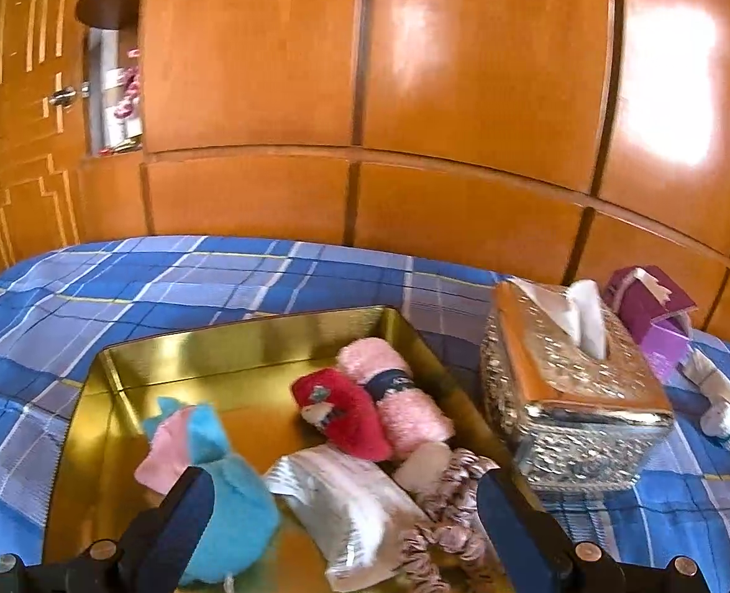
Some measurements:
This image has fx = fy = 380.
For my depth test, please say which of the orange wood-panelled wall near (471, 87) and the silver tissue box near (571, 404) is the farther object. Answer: The orange wood-panelled wall, I'd say.
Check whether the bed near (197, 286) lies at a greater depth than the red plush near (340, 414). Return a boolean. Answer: true
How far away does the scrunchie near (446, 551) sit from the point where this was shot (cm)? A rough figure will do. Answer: 17 centimetres.
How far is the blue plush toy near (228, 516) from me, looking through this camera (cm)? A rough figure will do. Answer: Roughly 15 centimetres from the viewpoint.
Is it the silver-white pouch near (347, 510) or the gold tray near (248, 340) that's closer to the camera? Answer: Going with the silver-white pouch.
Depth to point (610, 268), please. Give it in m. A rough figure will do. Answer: Around 0.58 metres.
